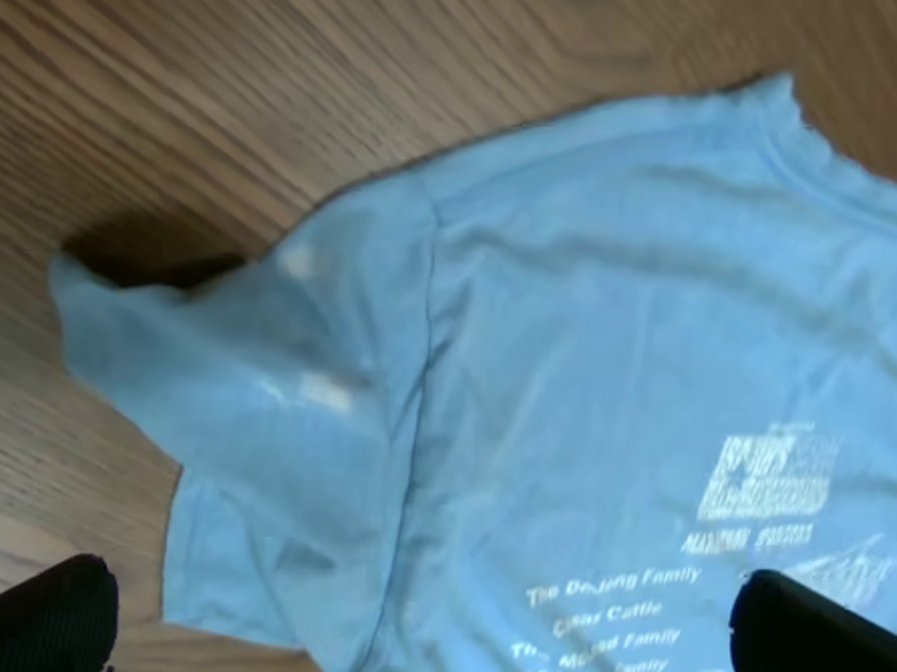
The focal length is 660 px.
**Question:** If you ran np.fliplr on the photo, which side would the light blue cotton T-shirt near (634, 361) appear on, right or left?
**Answer:** left

**Question:** If the robot shifts sideways to the camera's right, does it go toward or away from the light blue cotton T-shirt near (634, 361)?
**Answer:** toward

**Question:** To set a sponge in the same half of the image as the sleeve near (258, 369), should the robot put it in the left or right half?
**Answer:** left

